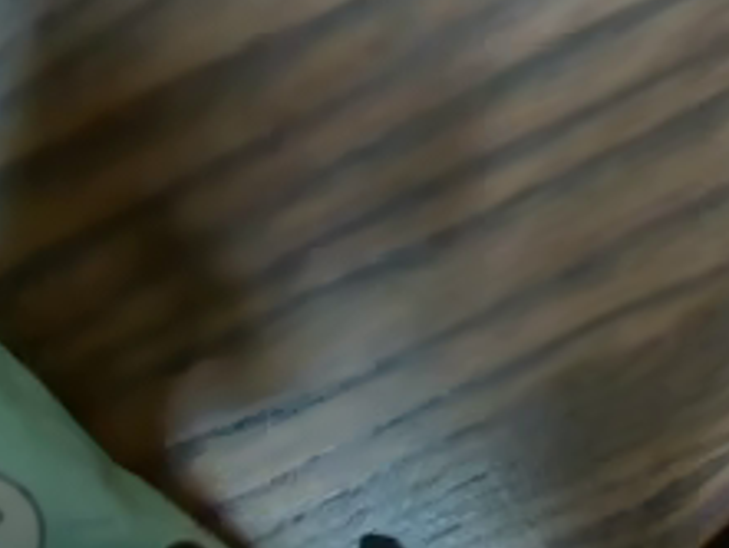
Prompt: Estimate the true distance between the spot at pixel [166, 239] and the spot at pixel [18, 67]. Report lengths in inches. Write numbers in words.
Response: One inch

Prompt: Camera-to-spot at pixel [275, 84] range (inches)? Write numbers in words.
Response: Four inches

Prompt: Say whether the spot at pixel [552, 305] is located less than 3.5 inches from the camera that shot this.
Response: No

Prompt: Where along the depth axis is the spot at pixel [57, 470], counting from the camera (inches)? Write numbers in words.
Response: Four inches

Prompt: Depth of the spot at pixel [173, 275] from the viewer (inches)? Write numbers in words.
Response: Four inches

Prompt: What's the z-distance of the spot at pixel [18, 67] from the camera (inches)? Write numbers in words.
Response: Four inches

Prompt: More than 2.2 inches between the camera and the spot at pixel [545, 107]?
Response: Yes

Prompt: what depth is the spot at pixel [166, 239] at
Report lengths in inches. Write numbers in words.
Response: Four inches

